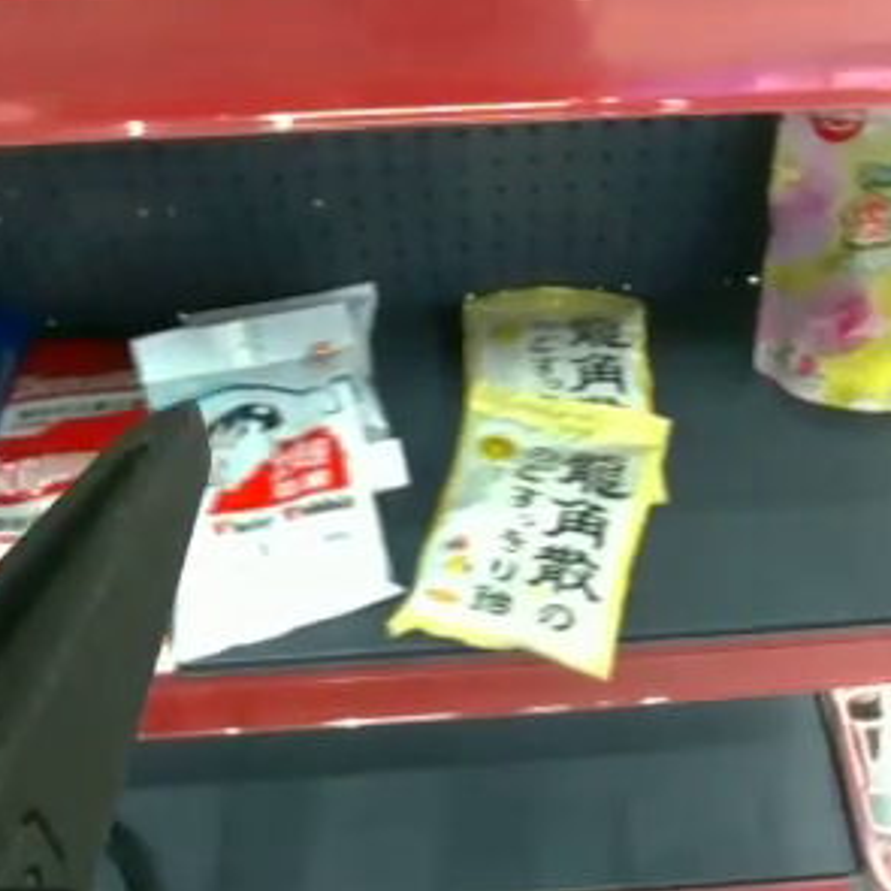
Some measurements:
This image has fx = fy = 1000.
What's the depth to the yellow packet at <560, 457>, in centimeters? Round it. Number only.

65

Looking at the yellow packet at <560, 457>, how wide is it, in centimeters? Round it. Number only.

12

